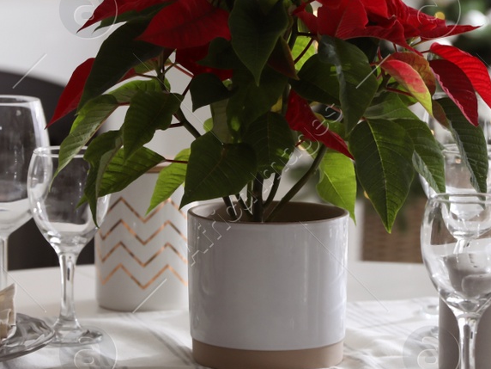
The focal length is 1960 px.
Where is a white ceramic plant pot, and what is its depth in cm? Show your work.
Pixel: (267, 288)
Edge pixels: (211, 366), (326, 206)
Size in pixels = √((326 − 211)² + (366 − 206)²) = 197 px
Real size ≈ 15.5 cm
Distance from the camera = focal length × real size ÷ size in pixels = 1960 × 15.5 ÷ 197 = 154.2 cm
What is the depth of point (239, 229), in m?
1.52
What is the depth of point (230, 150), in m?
1.47
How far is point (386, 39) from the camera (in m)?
1.47
